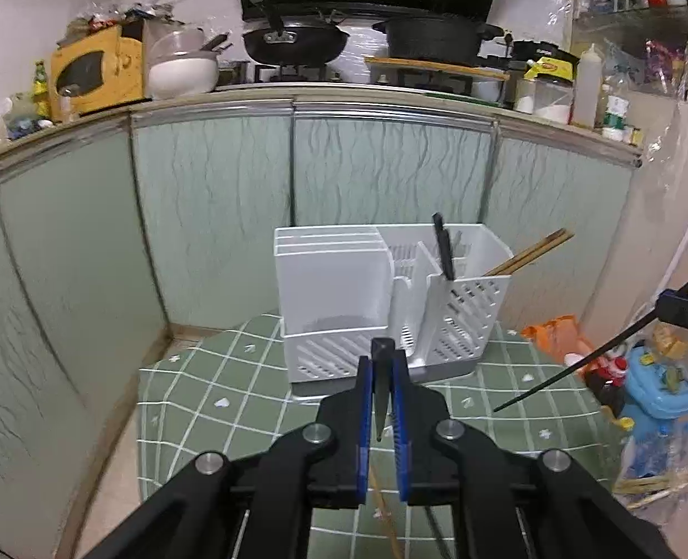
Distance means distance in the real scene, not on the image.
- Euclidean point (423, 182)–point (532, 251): 0.485 metres
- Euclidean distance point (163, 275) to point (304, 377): 0.785 metres
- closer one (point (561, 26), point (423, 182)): point (423, 182)
